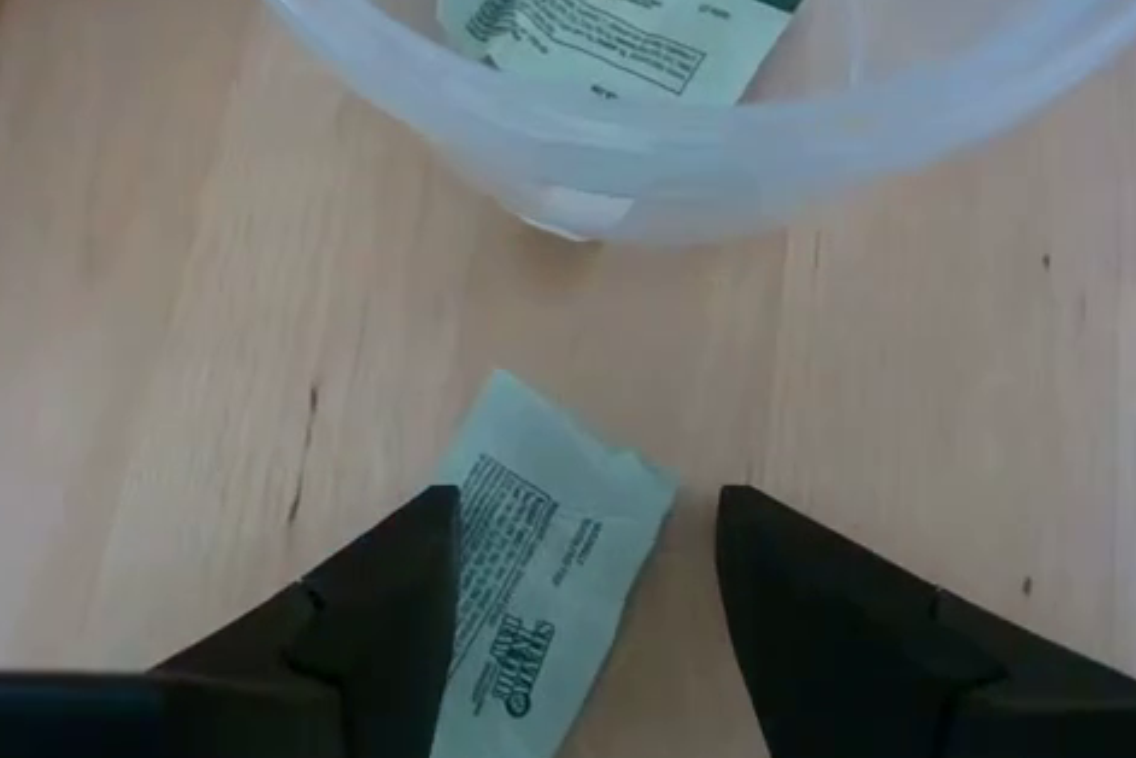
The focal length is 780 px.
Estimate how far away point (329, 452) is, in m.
0.114
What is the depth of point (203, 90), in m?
0.129
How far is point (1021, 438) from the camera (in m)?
0.105
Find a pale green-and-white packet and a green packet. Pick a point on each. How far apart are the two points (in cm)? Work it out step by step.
Pale green-and-white packet: pixel (565, 498), depth: about 10.8 cm
Green packet: pixel (650, 20), depth: about 11.6 cm
Offset across the image: about 7.1 cm
Depth offset = 11.6 - 10.8 = 0.8 cm
Distance = sqrt(offset across the image^2 + depth offset^2) = sqrt(7.1^2 + 0.8^2) = 7.1 cm
